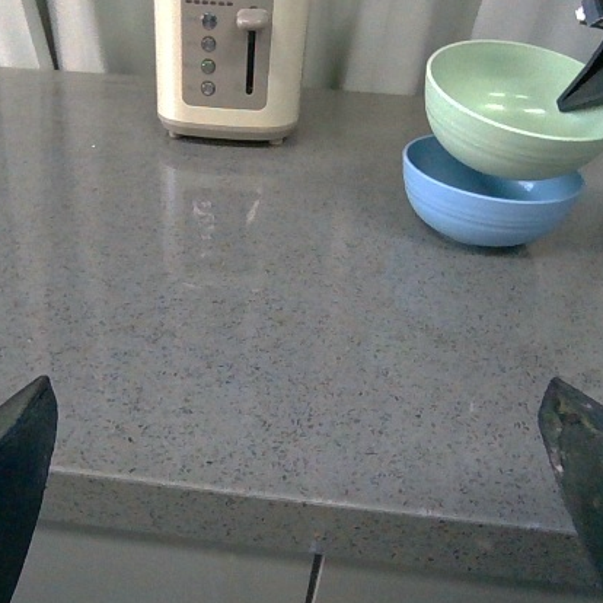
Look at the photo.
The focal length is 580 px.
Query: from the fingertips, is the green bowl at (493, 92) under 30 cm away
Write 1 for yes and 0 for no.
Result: 0
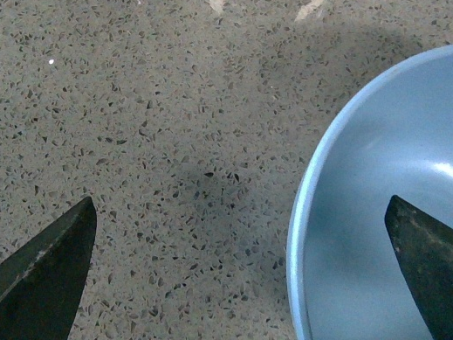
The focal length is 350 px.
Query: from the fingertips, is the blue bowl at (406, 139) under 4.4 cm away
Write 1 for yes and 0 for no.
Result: 0
